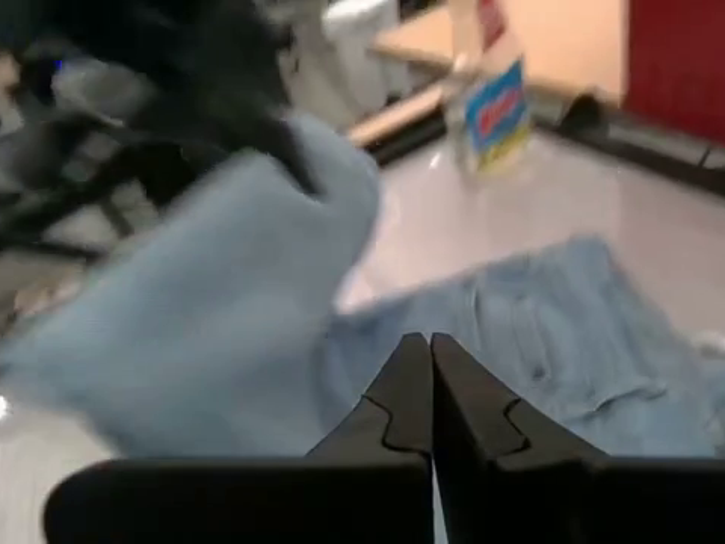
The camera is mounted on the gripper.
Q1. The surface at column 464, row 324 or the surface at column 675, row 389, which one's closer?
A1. The surface at column 675, row 389

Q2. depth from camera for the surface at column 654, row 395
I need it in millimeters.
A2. 303 mm

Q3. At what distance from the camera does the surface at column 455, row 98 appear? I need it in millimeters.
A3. 533 mm

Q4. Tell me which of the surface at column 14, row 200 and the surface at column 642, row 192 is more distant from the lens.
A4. The surface at column 14, row 200

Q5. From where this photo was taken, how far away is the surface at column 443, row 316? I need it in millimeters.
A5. 415 mm

